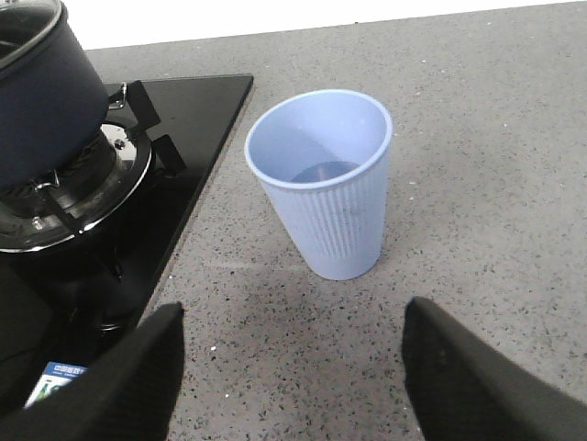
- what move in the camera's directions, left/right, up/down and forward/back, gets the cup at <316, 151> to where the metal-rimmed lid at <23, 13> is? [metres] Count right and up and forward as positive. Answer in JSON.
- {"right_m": -0.24, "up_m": 0.13, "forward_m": 0.08}
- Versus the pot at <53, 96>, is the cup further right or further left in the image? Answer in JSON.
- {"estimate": "right"}
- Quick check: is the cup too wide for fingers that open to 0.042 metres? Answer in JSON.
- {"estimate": true}
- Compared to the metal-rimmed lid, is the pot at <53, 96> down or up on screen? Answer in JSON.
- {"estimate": "down"}
